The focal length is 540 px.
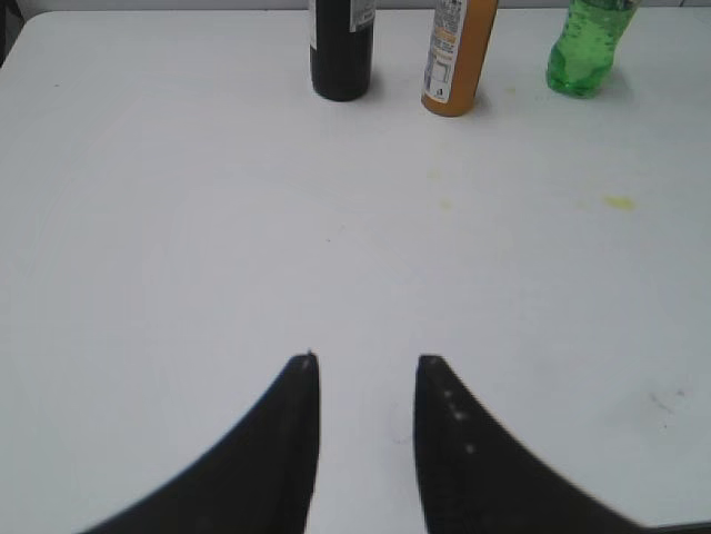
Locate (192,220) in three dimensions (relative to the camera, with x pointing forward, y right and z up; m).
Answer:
(0.426, -0.127, 0.022)

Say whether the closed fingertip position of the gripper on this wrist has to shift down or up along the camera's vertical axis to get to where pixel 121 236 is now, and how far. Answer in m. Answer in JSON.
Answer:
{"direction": "up", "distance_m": 0.041}

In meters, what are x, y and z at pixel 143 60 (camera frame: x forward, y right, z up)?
(0.561, -0.216, 0.191)

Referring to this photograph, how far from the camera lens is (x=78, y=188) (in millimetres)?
441

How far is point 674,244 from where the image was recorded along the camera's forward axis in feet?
1.418

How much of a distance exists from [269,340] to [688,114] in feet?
1.543

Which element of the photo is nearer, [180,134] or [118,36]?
[180,134]

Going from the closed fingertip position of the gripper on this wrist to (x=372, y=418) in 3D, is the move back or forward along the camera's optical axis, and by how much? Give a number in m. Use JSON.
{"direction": "forward", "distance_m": 0.210}

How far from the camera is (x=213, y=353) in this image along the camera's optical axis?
35.4cm

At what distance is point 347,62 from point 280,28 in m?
0.154

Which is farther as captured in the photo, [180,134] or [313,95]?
[313,95]

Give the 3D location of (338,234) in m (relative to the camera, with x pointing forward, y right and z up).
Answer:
(0.423, -0.014, 0.011)

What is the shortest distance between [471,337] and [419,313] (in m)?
0.039

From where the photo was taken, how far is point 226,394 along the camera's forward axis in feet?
1.103

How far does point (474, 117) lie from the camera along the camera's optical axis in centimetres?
52.8

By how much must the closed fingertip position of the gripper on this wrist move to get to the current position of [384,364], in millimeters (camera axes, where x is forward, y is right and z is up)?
(233, 17, -43)

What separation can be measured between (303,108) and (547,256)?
10.35 inches

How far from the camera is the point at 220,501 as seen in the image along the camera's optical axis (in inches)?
2.65

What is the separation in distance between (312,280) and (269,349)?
0.062 m

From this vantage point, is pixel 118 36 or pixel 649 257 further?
pixel 118 36

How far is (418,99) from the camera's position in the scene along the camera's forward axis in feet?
1.778

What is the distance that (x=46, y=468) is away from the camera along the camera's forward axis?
1.000 ft

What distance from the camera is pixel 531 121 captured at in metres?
0.527

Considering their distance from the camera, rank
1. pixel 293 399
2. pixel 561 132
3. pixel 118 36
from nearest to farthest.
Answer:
pixel 293 399 < pixel 561 132 < pixel 118 36

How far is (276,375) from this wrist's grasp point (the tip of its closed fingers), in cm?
23.6

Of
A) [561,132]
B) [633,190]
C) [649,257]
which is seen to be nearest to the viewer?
[649,257]

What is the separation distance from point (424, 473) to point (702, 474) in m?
0.297
